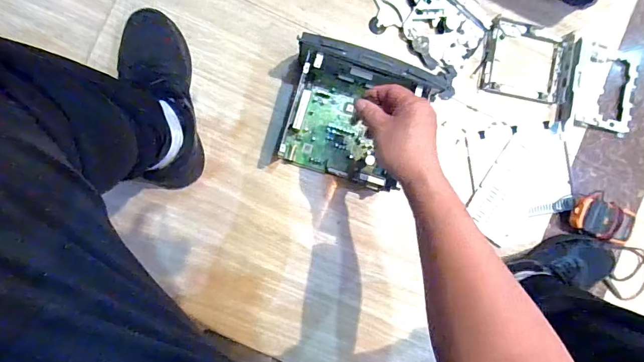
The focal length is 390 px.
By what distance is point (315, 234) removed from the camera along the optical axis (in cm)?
64.1

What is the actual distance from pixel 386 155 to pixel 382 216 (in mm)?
268

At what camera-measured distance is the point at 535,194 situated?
0.686m

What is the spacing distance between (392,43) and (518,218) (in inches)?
14.74

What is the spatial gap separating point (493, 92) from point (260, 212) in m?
0.447

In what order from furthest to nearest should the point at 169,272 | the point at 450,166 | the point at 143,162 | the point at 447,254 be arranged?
the point at 450,166 → the point at 169,272 → the point at 143,162 → the point at 447,254

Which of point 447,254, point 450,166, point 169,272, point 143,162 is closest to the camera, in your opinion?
point 447,254

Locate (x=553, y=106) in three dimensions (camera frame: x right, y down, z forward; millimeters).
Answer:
(409, -132, 684)

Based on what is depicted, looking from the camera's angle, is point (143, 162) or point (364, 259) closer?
point (143, 162)

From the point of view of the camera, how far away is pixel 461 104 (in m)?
0.668

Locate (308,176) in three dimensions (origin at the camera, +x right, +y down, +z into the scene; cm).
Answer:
(-2.2, -0.8, 64.0)

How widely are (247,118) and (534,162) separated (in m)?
0.506

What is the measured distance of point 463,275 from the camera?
1.096 feet

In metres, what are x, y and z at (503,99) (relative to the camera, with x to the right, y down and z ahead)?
(0.315, -0.142, 0.672)

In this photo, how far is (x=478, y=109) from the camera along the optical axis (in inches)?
26.22

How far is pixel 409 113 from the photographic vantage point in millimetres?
403

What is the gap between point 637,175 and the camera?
27.48 inches

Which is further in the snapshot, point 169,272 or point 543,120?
point 543,120

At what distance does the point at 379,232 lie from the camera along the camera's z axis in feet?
2.157

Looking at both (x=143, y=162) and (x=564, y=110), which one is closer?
(x=143, y=162)

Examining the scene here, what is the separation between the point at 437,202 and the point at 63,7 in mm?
649

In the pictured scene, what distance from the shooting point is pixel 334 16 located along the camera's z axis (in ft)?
2.129

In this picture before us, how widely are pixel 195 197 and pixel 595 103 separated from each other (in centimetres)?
70.8
